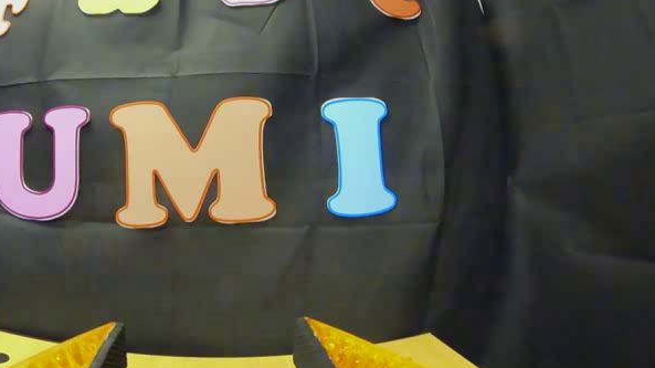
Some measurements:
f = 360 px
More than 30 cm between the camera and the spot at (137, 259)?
Yes.
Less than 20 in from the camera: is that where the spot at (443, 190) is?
No.
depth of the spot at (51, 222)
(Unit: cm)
63.1 cm.
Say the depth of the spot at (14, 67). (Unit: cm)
62.7 cm.
